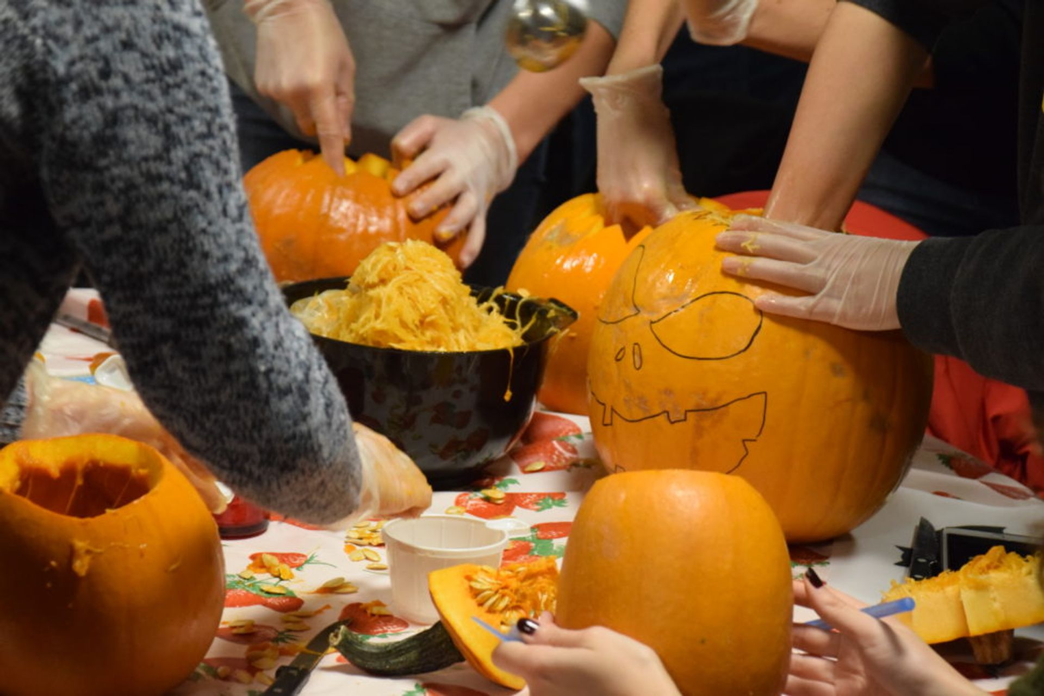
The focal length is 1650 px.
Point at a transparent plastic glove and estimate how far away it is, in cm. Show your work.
Position in the image: (106, 419)
Edges: (25, 383), (223, 496)
Apparent size = √((223 - 25)² + (496 - 383)²) = 228 px
Real size ≈ 18.5 cm
Distance = focal length · real size / apparent size = 1650 · 18.5 / 228 = 133.9 cm
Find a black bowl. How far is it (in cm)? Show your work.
Position in the image: (446, 388)
Edges: (341, 386), (535, 388)
Apparent size = √((535 - 341)² + (388 - 386)²) = 194 px
Real size ≈ 18.4 cm
Distance = focal length · real size / apparent size = 1650 · 18.4 / 194 = 156.5 cm
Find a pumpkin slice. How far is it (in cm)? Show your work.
Position in the image: (492, 606)
Edges: (451, 637), (554, 559)
Apparent size = √((554 - 451)² + (637 - 559)²) = 129 px
Real size ≈ 9.7 cm
Distance = focal length · real size / apparent size = 1650 · 9.7 / 129 = 124.1 cm
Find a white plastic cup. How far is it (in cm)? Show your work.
Position in the image: (437, 554)
Edges: (391, 580), (518, 520)
Apparent size = √((518 - 391)² + (580 - 520)²) = 140 px
Real size ≈ 11.2 cm
Distance = focal length · real size / apparent size = 1650 · 11.2 / 140 = 132.0 cm
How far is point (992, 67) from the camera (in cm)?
211.5
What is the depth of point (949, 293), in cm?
140.9
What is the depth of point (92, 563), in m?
1.12
